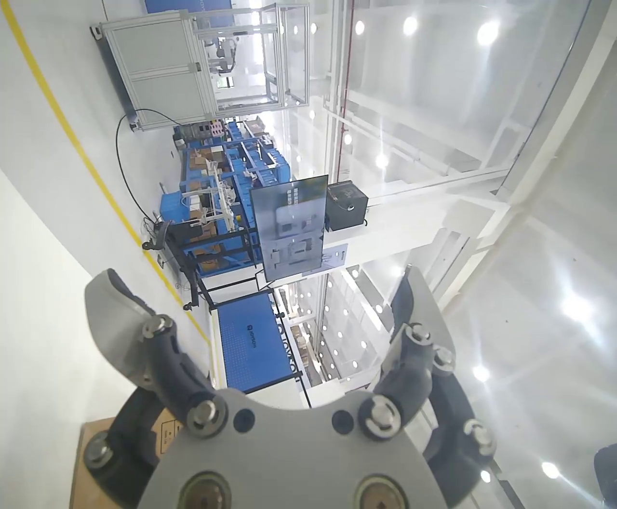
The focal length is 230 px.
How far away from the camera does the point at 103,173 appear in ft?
5.336

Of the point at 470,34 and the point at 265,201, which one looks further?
the point at 470,34

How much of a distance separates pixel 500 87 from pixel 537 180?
1770 mm

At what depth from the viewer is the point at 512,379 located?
437.7 centimetres

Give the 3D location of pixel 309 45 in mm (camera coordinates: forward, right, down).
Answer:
(2595, 172, -2511)

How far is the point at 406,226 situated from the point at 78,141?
4.271m

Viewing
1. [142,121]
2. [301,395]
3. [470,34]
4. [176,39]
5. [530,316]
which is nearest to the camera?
[176,39]

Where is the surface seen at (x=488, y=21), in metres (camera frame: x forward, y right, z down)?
(3.205, 3.094, -3.798)

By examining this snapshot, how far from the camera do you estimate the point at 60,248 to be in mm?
303

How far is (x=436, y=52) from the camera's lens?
12.604ft

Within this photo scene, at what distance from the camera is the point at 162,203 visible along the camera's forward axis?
276.8cm

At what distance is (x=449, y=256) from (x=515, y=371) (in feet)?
8.683

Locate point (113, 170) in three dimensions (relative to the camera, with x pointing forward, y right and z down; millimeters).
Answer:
(1797, -1475, -716)

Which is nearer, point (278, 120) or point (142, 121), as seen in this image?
point (142, 121)

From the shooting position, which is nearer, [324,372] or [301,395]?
[301,395]

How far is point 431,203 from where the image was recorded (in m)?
3.965

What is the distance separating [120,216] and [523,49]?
19.375 feet

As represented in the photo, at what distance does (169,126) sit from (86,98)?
1.013m

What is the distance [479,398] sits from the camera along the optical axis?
4650mm

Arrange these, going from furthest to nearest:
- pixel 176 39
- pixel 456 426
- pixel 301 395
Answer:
1. pixel 301 395
2. pixel 176 39
3. pixel 456 426

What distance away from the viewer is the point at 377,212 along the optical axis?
12.890 feet

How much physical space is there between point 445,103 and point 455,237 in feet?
8.360

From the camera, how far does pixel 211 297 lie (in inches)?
153.80
